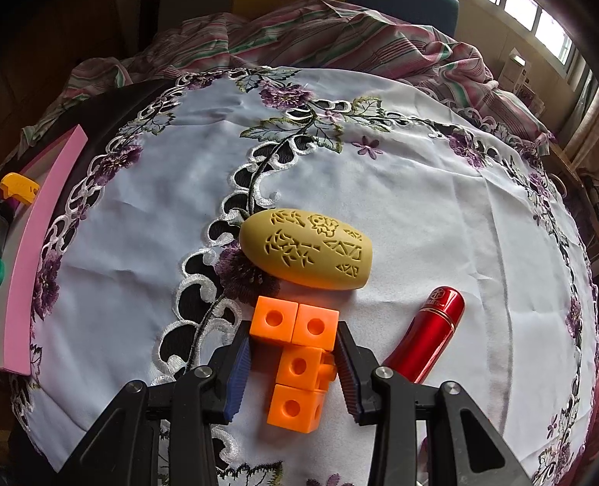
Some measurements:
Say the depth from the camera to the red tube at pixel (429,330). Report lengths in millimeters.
The estimated depth of the red tube at pixel (429,330) from the camera is 106 mm.
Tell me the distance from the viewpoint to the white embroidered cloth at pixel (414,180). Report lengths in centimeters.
In camera coordinates, the white embroidered cloth at pixel (414,180) has a depth of 19.0 cm.
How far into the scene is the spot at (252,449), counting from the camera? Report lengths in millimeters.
The estimated depth of the spot at (252,449) from the camera is 85 mm.
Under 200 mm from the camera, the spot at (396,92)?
No
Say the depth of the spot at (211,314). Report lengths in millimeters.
In camera coordinates, the spot at (211,314) has a depth of 121 mm.
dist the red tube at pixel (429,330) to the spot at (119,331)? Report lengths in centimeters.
Taking depth into account, the red tube at pixel (429,330) and the spot at (119,331) are 18.0 cm apart.
